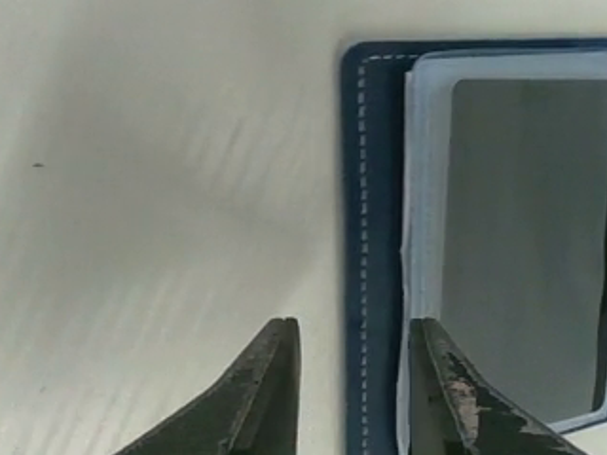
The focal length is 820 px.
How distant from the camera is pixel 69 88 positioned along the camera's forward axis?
0.503 feet

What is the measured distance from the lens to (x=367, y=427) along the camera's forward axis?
18.7cm

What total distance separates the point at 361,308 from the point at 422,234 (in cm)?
2.1

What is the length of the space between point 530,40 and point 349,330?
78 millimetres

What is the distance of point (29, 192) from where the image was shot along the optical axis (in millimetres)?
155

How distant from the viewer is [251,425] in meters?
0.095

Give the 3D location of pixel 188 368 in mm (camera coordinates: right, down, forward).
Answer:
(-24, 30, 173)

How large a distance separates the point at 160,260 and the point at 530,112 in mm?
88

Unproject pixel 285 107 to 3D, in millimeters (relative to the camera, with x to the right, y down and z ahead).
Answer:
(-3, -25, 169)

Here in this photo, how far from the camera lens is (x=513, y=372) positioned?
19.5cm

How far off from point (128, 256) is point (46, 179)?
2.1cm

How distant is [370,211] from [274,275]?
2.5 centimetres

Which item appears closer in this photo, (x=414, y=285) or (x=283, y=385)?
(x=283, y=385)

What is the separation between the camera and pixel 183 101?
161mm

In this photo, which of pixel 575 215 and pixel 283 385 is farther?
pixel 575 215

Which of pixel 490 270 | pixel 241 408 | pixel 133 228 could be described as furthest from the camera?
pixel 490 270

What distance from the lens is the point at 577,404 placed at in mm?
205

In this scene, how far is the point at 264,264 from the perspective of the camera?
17.5 centimetres

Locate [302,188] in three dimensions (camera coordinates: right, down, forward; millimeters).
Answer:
(0, -8, 174)

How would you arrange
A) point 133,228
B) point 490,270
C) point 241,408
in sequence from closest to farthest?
point 241,408 → point 133,228 → point 490,270

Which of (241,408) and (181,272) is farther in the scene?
(181,272)

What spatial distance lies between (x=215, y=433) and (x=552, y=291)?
4.92 inches

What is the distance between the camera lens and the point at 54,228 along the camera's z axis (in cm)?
15.8
